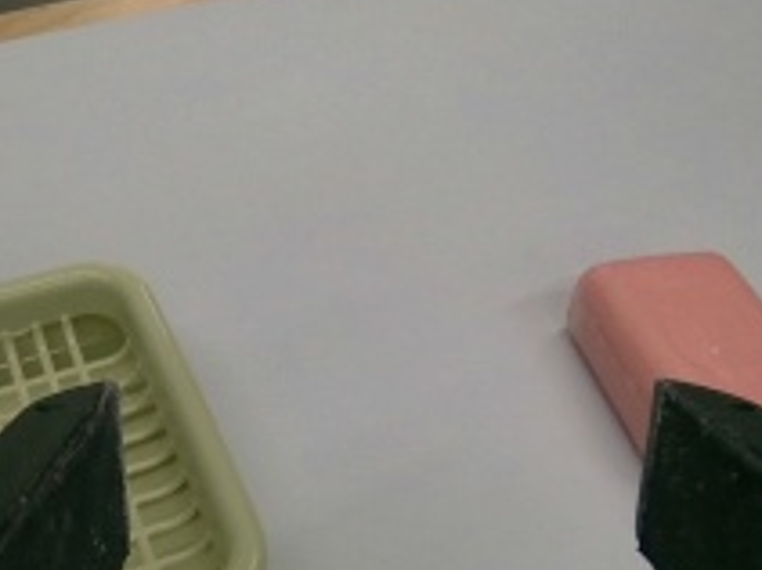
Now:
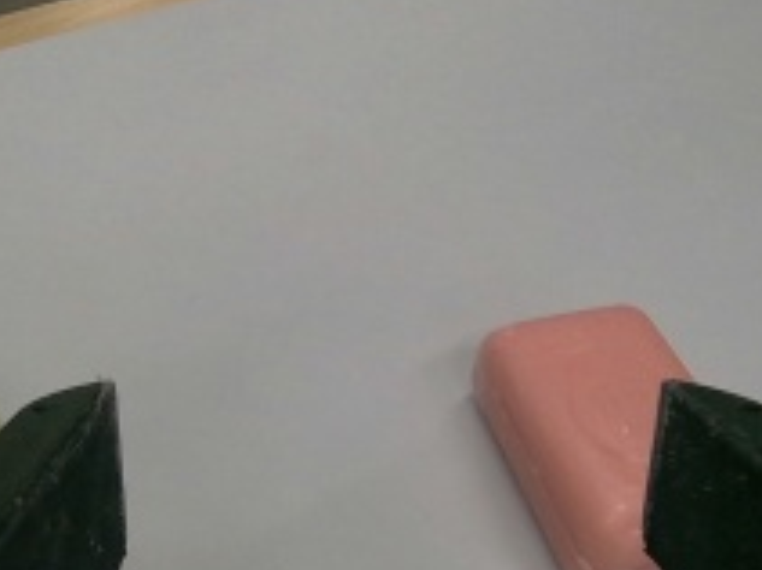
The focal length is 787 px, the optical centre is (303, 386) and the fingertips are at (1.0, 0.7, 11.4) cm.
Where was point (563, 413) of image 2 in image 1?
[658, 335]
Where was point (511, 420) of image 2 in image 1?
[607, 342]
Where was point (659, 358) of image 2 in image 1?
[743, 298]
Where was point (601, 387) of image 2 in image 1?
[691, 317]
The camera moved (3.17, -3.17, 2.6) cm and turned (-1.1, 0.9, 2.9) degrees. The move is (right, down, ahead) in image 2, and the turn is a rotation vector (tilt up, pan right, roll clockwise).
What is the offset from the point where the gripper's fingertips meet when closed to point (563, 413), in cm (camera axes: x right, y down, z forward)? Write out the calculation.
In image 1: (658, 335)
Lens distortion: small
Corrected for the turn = (658, 335) rotated by (1.1, -0.9, -2.9) degrees = (640, 303)
Shift in y = 303 − 413 = -110 px
Pixels from centre = 303 − 386 = -83 px
Depth = (focal length × move down − pixels from centre × move ahead) ÷ shift = (787 × (-3.17) − (-83) × 2.6) ÷ (-110) = (-2494.79 − (-215.8)) ÷ (-110) = -2278.99 ÷ (-110) = 20.7 cm
Right of the camera = (x − centre x) × depth ÷ focal length = (563 − 303) × 20.7 ÷ 787 = 6.8 cm
Down from the camera = (y − centre y) × depth ÷ focal length = (413 − 386) × 20.7 ÷ 787 = 0.7 cm
Offset = (right, down, depth) − fingertips = (6.8, 0.7, 20.7) − (1.0, 0.7, 11.4) = (5.8, 0.0, 9.3) cm
Would the fingertips close on that exact spot? no
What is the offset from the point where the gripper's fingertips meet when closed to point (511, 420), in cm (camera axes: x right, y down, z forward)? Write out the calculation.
In image 1: (607, 342)
Lens distortion: small
Corrected for the turn = (607, 342) rotated by (1.1, -0.9, -2.9) degrees = (590, 312)
Shift in y = 312 − 420 = -108 px
Pixels from centre = 312 − 386 = -74 px
Depth = (focal length × move down − pixels from centre × move ahead) ÷ shift = (787 × (-3.17) − (-74) × 2.6) ÷ (-108) = (-2494.79 − (-192.4)) ÷ (-108) = -2302.39 ÷ (-108) = 21.3 cm
Right of the camera = (x − centre x) × depth ÷ focal length = (511 − 303) × 21.3 ÷ 787 = 5.6 cm
Down from the camera = (y − centre y) × depth ÷ focal length = (420 − 386) × 21.3 ÷ 787 = 0.9 cm
Offset = (right, down, depth) − fingertips = (5.6, 0.9, 21.3) − (1.0, 0.7, 11.4) = (4.6, 0.2, 9.9) cm
Would the fingertips close on that exact spot? no
